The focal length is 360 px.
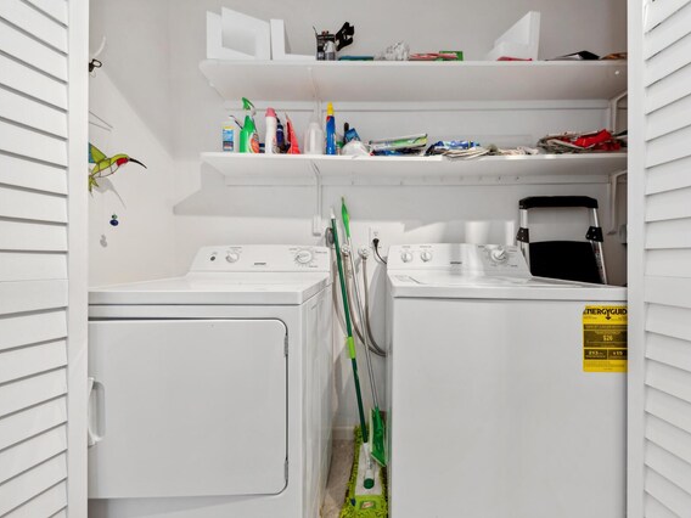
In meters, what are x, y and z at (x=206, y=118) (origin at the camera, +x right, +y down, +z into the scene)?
(-0.81, -0.82, 2.14)

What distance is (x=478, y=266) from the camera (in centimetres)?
188

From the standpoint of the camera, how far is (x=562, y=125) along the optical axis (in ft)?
6.59

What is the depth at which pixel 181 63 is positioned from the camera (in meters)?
2.13

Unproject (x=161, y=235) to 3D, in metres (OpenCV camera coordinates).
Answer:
(-1.03, -0.13, 2.06)

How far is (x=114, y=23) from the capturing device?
170 centimetres

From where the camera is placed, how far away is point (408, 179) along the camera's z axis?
207 cm

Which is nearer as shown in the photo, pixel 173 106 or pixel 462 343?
pixel 462 343

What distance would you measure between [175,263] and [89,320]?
1.12 metres

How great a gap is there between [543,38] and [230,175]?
1.96m

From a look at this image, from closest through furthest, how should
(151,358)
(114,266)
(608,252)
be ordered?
(151,358)
(114,266)
(608,252)

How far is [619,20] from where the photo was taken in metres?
1.97

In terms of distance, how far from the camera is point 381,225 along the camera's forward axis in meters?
2.08

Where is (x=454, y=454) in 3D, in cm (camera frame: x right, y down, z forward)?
(34, 61, 111)

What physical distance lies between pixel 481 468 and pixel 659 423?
516 millimetres

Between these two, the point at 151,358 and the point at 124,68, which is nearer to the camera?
the point at 151,358

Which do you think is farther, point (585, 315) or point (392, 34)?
point (392, 34)

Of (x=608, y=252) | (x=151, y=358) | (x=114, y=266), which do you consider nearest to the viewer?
(x=151, y=358)

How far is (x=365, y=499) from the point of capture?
4.67ft

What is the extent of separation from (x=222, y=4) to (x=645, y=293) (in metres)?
2.51

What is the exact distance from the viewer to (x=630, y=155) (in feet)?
3.51

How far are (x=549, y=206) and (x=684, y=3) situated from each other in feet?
3.70

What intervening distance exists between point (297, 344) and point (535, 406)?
30.1 inches
